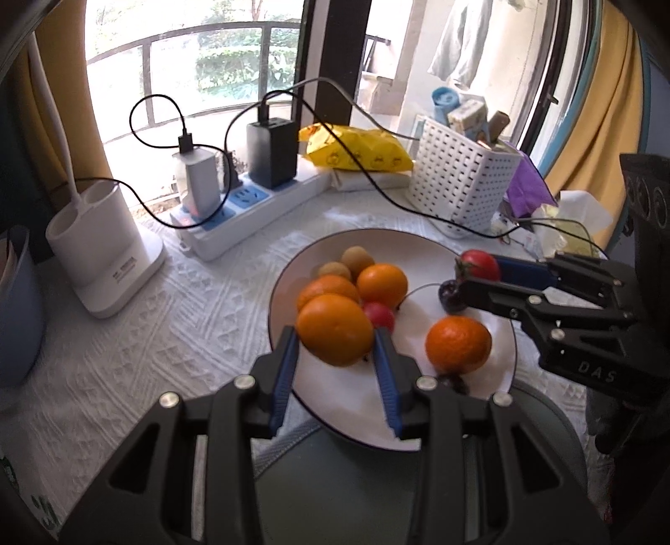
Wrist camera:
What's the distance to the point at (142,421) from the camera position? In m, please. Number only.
0.051

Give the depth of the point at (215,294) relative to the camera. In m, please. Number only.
0.188

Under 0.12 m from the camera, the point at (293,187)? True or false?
False

